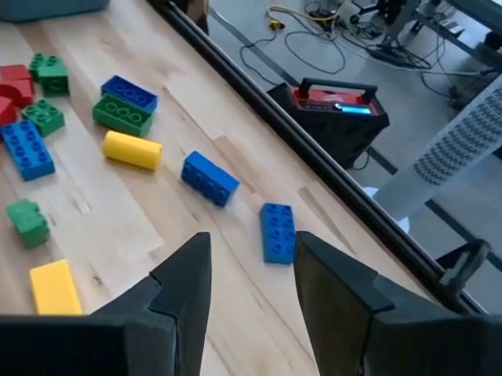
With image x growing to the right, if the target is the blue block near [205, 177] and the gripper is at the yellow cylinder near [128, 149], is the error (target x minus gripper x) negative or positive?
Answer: positive
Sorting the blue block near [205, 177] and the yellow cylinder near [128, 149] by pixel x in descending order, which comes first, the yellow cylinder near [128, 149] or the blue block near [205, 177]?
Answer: the blue block
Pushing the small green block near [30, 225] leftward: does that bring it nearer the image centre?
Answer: no
